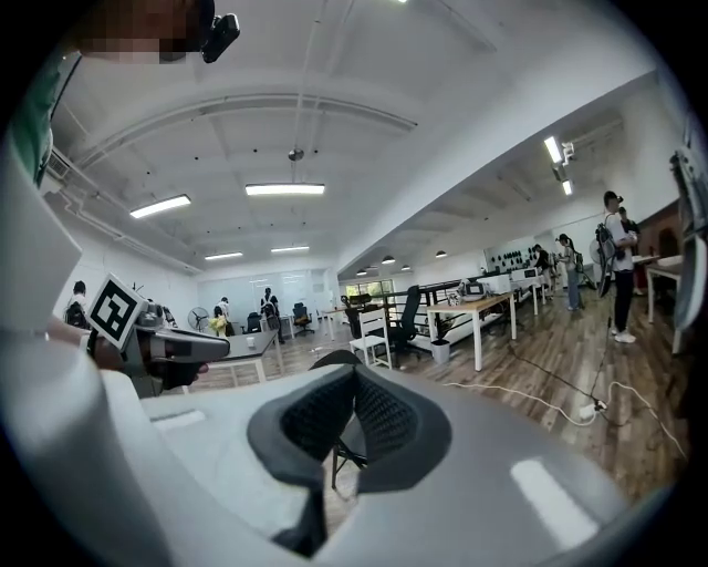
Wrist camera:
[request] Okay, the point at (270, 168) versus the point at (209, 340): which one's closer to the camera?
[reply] The point at (209, 340)
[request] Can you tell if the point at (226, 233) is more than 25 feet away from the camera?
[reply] No
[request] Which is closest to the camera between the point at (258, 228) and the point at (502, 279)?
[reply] The point at (502, 279)
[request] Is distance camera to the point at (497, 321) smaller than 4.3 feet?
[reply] No
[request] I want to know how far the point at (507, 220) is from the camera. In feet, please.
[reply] Roughly 12.4 feet
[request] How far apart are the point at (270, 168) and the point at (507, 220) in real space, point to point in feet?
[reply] Roughly 20.6 feet
